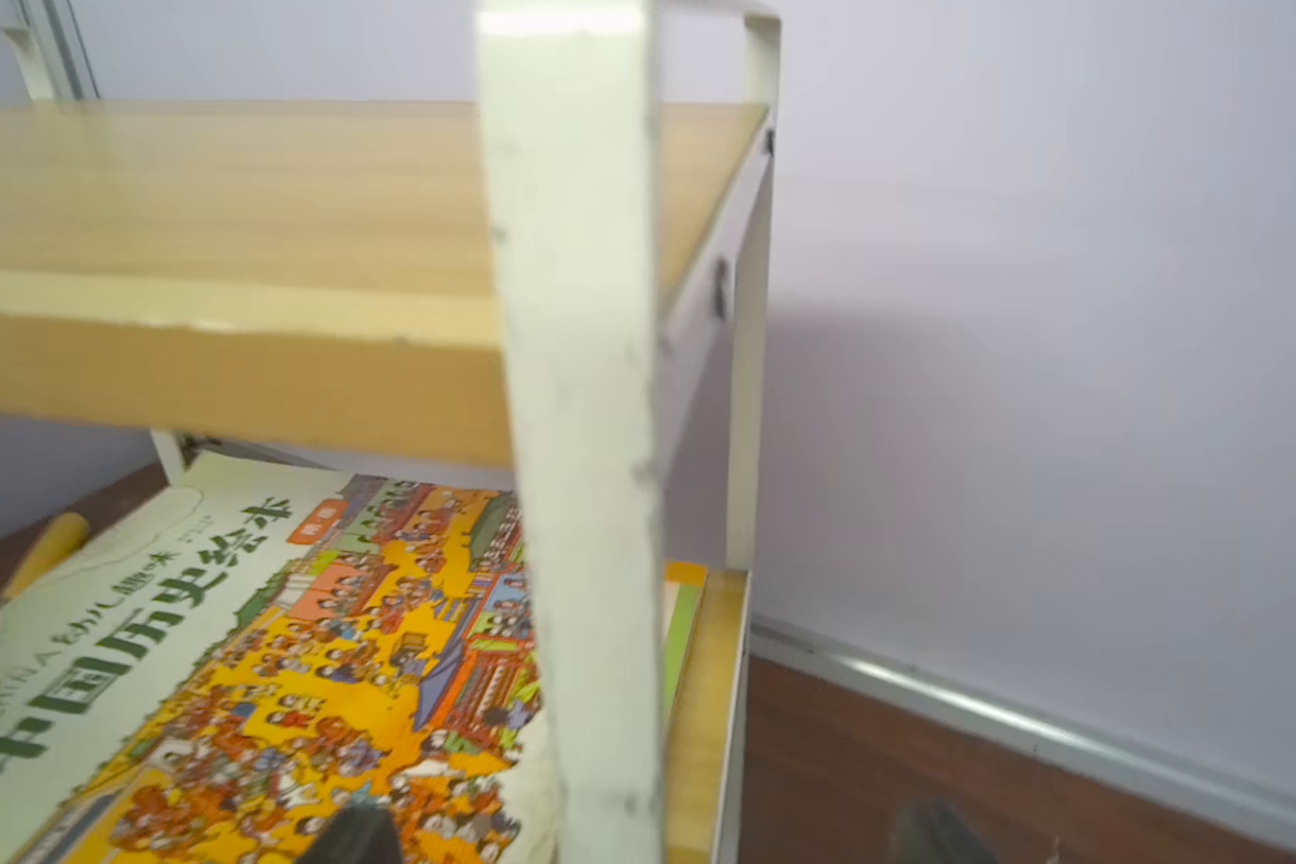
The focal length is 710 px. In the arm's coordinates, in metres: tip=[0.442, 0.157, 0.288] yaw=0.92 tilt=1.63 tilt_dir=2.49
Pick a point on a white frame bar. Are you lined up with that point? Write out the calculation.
White frame bar: at (565, 17)
Spot straight below the gripper: below the picture
Error right in the picture ~ -0.002 m
Error up in the picture ~ -0.014 m (measured parallel to the ground, though from here the point appears above the landing spot)
Picture right, in the arm's axes = (cos(yaw), sin(yaw)) = (cos(0.92), sin(0.92)) = (0.606, 0.796)
Picture up, in the arm's axes = (-sin(yaw), cos(yaw)) = (-0.796, 0.606)
Move = error right * picture right + error up * picture up = -0.002 * (0.606, 0.796) + (-0.014) * (-0.796, 0.606) = (0.010, -0.010) m
Goal = tip + move = (0.442, 0.157) + (0.010, -0.010) = (0.452, 0.147) m
Length of the move = sqrt(0.010**2 + (-0.010)**2) = 0.014 m
Lined up (within 0.02 m)? 0.014 < 0.02, so yes
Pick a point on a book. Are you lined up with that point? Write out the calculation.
Book: at (268, 662)
Spot straight below the gripper: below the picture
Error right in the picture ~ -0.124 m
Error up in the picture ~ 0.137 m
Picture right, in the arm's axes = (cos(yaw), sin(yaw)) = (cos(0.92), sin(0.92)) = (0.606, 0.796)
Picture up, in the arm's axes = (-sin(yaw), cos(yaw)) = (-0.796, 0.606)
Move = error right * picture right + error up * picture up = -0.124 * (0.606, 0.796) + 0.137 * (-0.796, 0.606) = (-0.184, -0.016) m
Goal = tip + move = (0.442, 0.157) + (-0.184, -0.016) = (0.258, 0.141) m
Length of the move = sqrt((-0.184)**2 + (-0.016)**2) = 0.185 m
Lined up (within 0.02 m)? 0.185 >= 0.02, so no
